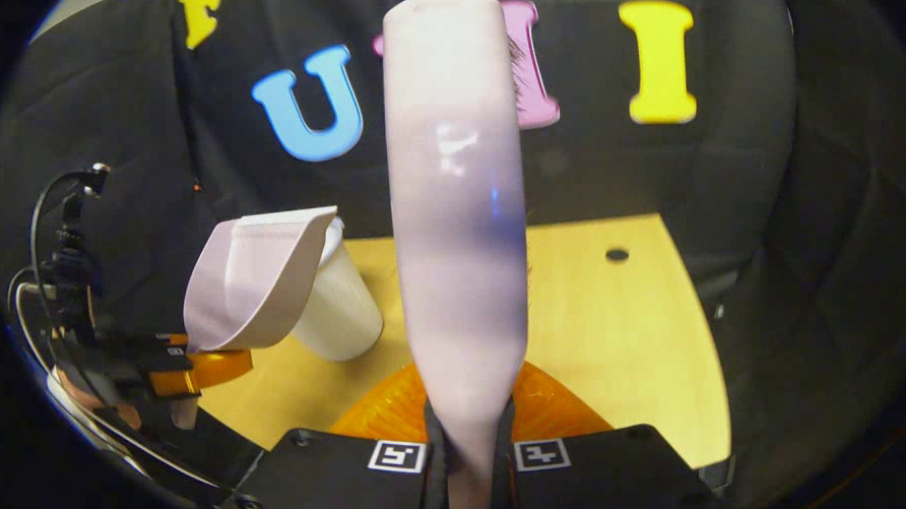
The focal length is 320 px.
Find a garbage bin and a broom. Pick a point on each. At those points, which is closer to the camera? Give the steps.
Garbage bin: pixel (338, 305), depth ≈ 48.1 cm
Broom: pixel (453, 231), depth ≈ 7.8 cm
Depths: 7.8 < 48.1
Answer: broom
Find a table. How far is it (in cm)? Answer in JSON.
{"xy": [622, 332], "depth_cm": 46.4}
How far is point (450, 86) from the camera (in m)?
0.07
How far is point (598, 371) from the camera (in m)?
0.41
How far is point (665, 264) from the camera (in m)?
0.57
